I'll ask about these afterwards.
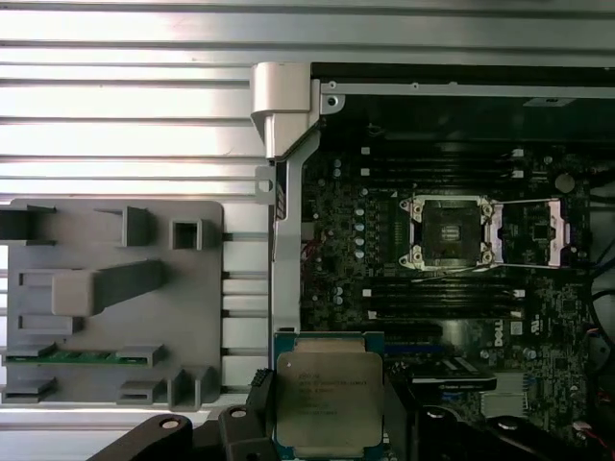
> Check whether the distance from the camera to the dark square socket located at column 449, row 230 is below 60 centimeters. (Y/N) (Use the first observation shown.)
Y
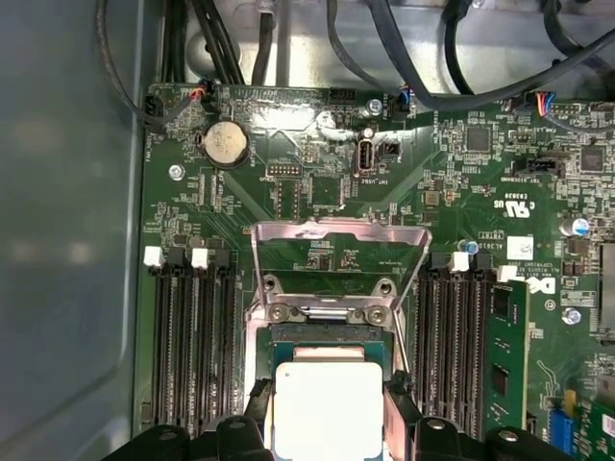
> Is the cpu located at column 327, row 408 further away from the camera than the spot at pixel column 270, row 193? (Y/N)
N
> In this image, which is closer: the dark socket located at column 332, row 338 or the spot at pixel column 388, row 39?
spot at pixel column 388, row 39
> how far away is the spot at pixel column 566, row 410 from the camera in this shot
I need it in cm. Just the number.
17.8
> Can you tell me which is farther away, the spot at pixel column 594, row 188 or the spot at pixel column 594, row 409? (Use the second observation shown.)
spot at pixel column 594, row 188
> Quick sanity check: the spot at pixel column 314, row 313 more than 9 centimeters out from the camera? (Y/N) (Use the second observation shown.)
Y
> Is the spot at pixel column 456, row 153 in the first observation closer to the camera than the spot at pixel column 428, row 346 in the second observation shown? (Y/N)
N
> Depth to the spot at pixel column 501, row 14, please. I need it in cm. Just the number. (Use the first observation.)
40.0
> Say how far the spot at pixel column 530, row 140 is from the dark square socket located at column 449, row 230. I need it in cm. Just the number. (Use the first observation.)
12.1
